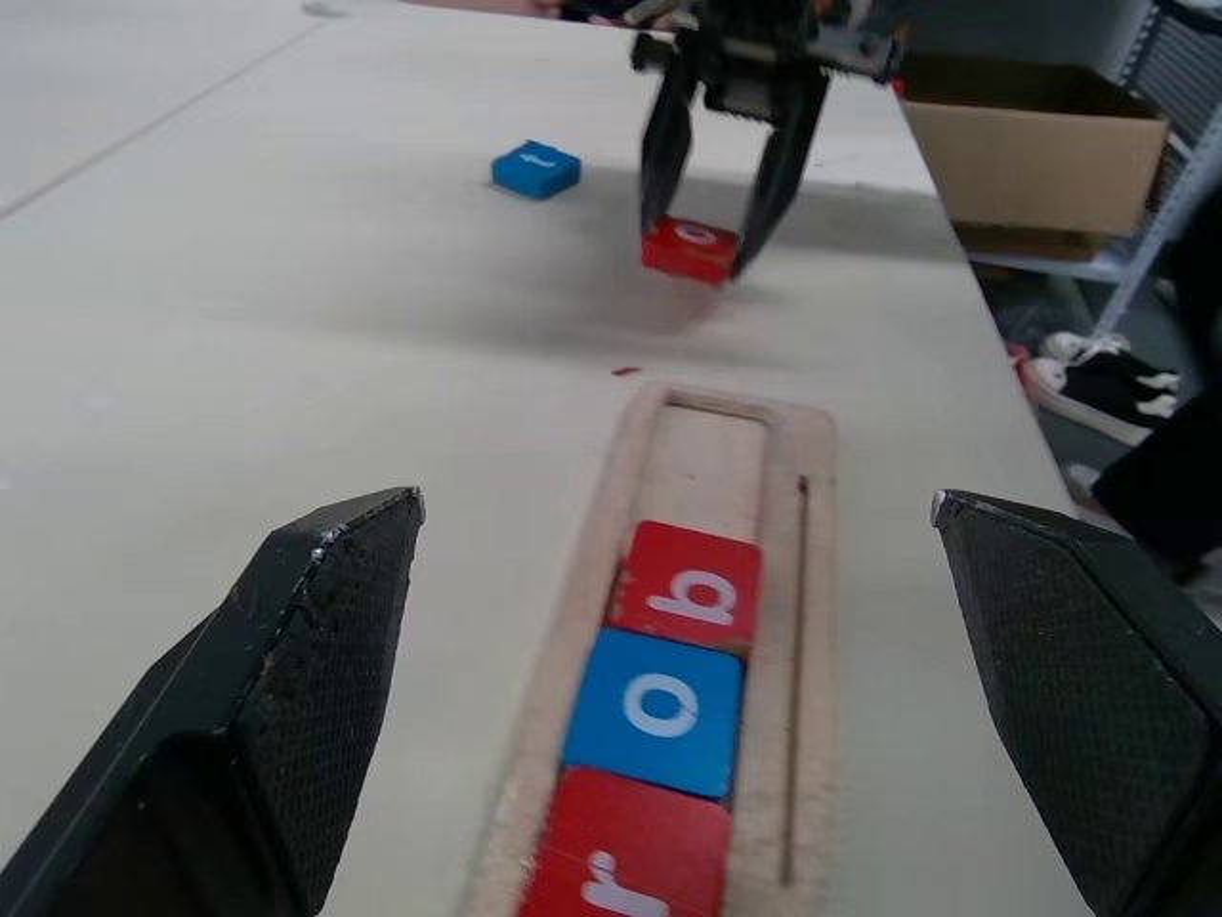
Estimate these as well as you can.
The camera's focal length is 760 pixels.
(1) If the gripper fingers can only open to 0.6in, is the blue block near (655, 715) too wide to fit between them? True or false?
Solution: true
(2) Would you say the blue block near (655, 715) is farther from the viewer than the red block near (680, 247), or closer to the viewer?
Solution: closer
(3) For the red block near (680, 247) to reach the blue block near (655, 715), which vertical direction in the image does it need to move?
Solution: down
